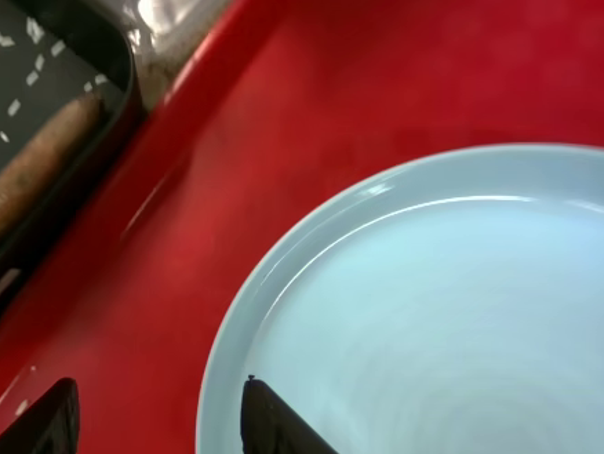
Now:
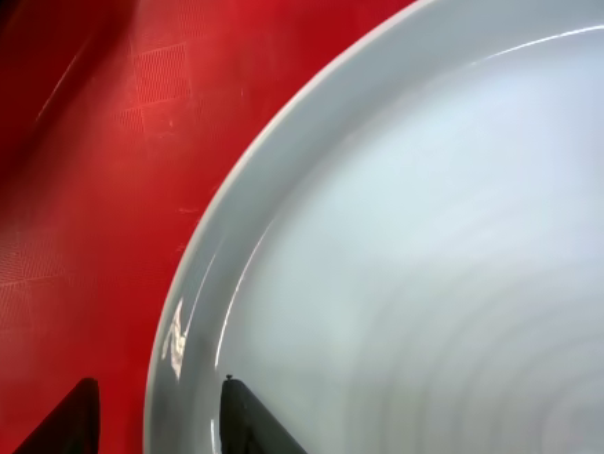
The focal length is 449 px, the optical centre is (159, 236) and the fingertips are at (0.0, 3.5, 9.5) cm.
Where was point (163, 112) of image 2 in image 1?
[206, 231]
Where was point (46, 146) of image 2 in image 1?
[130, 248]
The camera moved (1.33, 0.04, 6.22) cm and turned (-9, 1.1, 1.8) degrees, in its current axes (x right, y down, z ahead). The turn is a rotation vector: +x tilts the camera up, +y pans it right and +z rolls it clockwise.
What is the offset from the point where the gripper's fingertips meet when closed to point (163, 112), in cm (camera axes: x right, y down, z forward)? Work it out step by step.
Match in image 1: (206, 231)
Lens distortion: small
Corrected for the turn = (206, 231) rotated by (9, -1.1, -1.8) degrees = (197, 158)
Disparity in y = 158 − 112 = 46 px
Pixels from centre = 158 − 236 = -78 px
Depth = (focal length × move down − pixels from centre × move ahead) / disparity = (449 × 0.04 − (-78) × 6.22) / 46 = (17.96 − (-485.16)) / 46 = 503.12 / 46 = 10.9 cm
Right of the camera = (x − centre x) × depth / focal length = (163 − 159) × 10.9 / 449 = 0.1 cm
Down from the camera = (y − centre y) × depth / focal length = (112 − 236) × 10.9 / 449 = -3.0 cm
From the fingertips = (right, down, depth) − fingertips = (0.1, -3.0, 10.9) − (0.0, 3.5, 9.5) = (0.1, -6.5, 1.4) cm
If I closed now, would that point be between the fingertips? no
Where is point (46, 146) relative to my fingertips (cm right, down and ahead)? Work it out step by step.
Match in image 1: (130, 248)
Lens distortion: small
Corrected for the turn = (130, 248) rotated by (9, -1.1, -1.8) degrees = (120, 178)
Disparity in x = 120 − 46 = 74 px
Pixels from centre = 120 − 159 = -39 px
Depth = (focal length × move right − pixels from centre × move ahead) / disparity = (449 × 1.33 − (-39) × 6.22) / 74 = (597.17 − (-242.58)) / 74 = 839.75 / 74 = 11.3 cm
Right of the camera = (x − centre x) × depth / focal length = (46 − 159) × 11.3 / 449 = -2.8 cm
Down from the camera = (y − centre y) × depth / focal length = (146 − 236) × 11.3 / 449 = -2.3 cm
From the fingertips = (right, down, depth) − fingertips = (-2.8, -2.3, 11.3) − (0.0, 3.5, 9.5) = (-2.8, -5.8, 1.8) cm
If I closed now, would that point be between the fingertips? no
